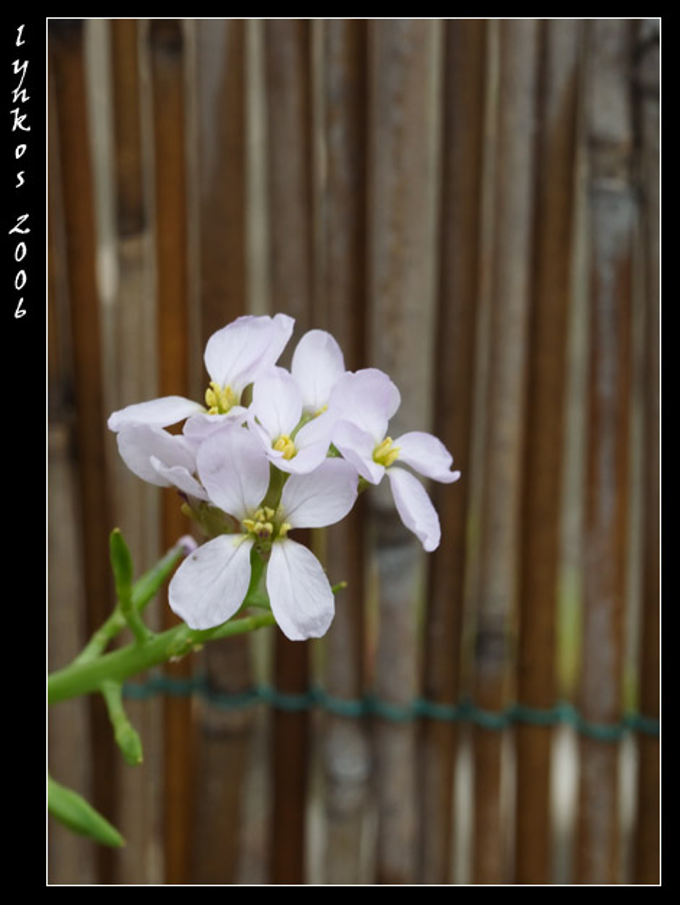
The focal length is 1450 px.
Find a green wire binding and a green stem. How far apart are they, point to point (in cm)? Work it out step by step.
Green wire binding: at (393, 709), depth ≈ 25.8 cm
Green stem: at (140, 658), depth ≈ 17.4 cm
Gap in the image plane ≈ 3.9 cm
Depth gap = 25.8 - 17.4 = 8.4 cm
Straight-line distance = √(gap in the image plane² + depth gap²) = √(3.9² + 8.4²) = 9.3 cm
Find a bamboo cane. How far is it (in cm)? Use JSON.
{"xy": [605, 436], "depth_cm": 25.2}
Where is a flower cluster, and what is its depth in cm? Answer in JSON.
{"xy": [276, 468], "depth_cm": 16.3}
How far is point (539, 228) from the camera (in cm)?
24.8
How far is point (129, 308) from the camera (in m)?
0.253
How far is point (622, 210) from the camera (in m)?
0.243
